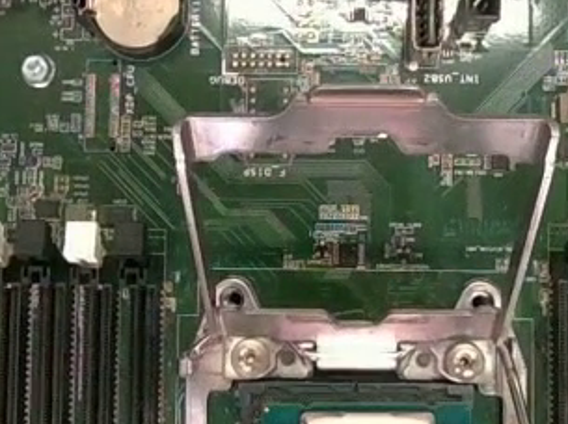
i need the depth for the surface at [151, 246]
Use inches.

6.7in.

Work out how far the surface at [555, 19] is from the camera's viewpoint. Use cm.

16.7cm.

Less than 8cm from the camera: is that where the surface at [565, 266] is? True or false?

False.

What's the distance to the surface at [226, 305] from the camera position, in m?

0.167m.

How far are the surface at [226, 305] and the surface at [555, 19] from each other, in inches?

3.9in.

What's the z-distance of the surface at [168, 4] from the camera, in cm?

16.7cm.

